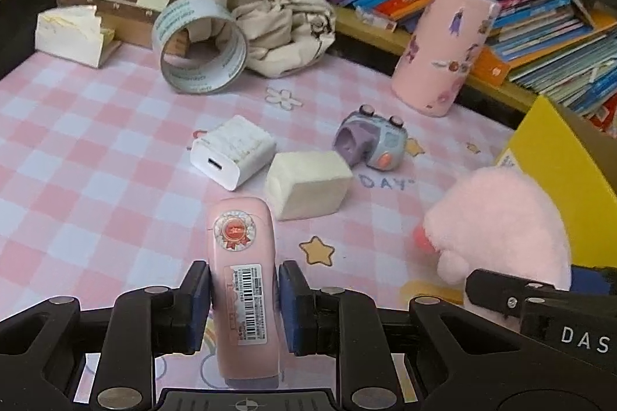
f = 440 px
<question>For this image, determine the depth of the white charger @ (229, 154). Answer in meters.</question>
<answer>0.309 m</answer>
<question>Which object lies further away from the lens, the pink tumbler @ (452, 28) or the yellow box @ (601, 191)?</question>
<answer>the pink tumbler</answer>
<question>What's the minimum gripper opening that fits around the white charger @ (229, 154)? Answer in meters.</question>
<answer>0.057 m</answer>
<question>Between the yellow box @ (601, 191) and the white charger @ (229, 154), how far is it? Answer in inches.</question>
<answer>11.7 in</answer>
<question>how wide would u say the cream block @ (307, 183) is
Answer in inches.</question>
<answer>2.4 in</answer>
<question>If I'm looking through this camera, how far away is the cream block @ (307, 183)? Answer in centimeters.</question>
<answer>29.2 cm</answer>
